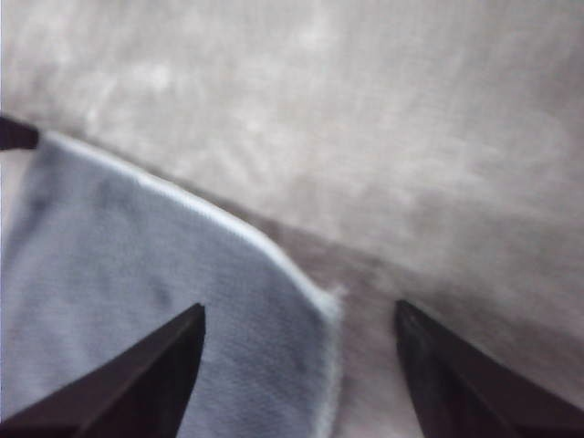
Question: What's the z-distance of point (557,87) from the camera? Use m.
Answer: Roughly 0.115 meters.

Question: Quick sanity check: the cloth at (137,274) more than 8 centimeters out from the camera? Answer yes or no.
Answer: Yes

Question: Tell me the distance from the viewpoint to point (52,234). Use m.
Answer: About 0.227 meters.

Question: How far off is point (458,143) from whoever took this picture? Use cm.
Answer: It's about 12.6 centimeters away.

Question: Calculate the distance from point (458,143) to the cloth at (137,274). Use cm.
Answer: Just about 14.4 centimeters.

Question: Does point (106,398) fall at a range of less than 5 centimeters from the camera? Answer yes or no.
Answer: No

